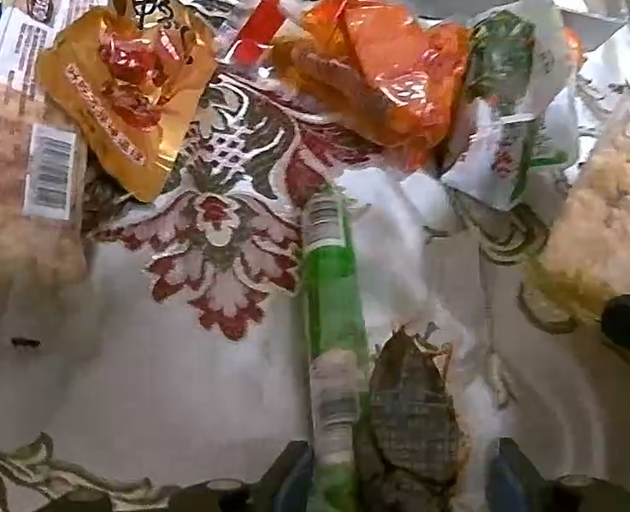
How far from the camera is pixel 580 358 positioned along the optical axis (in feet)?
0.729

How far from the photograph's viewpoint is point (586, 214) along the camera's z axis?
195 mm

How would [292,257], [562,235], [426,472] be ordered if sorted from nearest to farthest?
1. [426,472]
2. [562,235]
3. [292,257]

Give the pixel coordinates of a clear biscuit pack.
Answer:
(25, 157)

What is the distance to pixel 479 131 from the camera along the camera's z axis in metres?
0.245

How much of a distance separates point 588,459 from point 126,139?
0.639 feet

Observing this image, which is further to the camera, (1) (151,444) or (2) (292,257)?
(2) (292,257)

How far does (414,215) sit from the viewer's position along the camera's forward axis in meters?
0.249

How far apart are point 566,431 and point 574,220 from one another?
0.076 metres

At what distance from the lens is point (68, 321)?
17.6 cm

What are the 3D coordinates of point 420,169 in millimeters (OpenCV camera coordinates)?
(43, -36, 263)

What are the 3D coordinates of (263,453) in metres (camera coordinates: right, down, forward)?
(-0.016, 0.058, 0.183)

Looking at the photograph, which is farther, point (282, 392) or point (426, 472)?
point (282, 392)

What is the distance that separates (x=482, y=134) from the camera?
0.246 metres

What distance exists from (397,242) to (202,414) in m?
0.101

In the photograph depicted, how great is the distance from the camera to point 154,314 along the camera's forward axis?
196 mm

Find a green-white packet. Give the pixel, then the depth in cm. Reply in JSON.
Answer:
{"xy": [516, 95], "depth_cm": 24.5}

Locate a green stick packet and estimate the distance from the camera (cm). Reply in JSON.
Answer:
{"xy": [333, 326], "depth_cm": 18.6}

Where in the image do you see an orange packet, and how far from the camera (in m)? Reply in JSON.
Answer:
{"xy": [388, 61], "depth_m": 0.241}

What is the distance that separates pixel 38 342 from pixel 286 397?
0.259 ft

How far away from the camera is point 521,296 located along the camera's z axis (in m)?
0.235

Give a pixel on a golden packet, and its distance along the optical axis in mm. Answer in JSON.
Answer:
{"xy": [132, 87], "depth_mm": 213}
